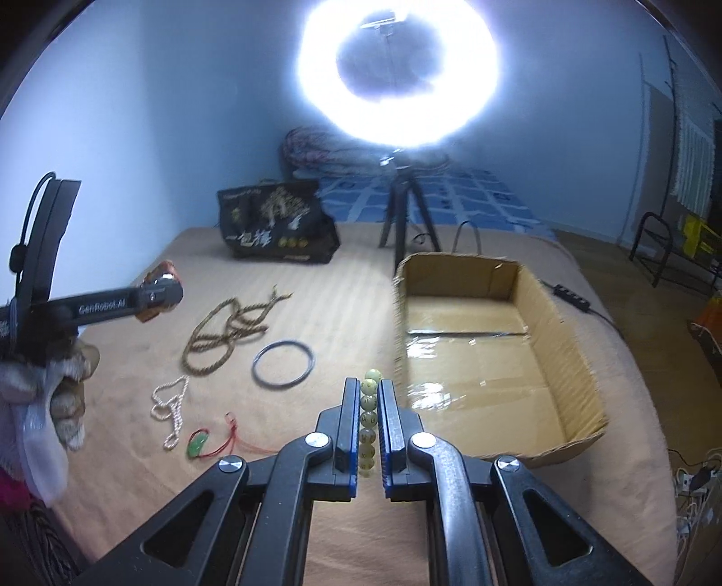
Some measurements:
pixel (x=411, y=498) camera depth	0.061 m
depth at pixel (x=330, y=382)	0.276 m
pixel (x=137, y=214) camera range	0.472 m
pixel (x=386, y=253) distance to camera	0.492 m
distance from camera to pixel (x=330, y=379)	0.279 m
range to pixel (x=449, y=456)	0.066 m
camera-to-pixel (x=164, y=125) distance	0.454 m
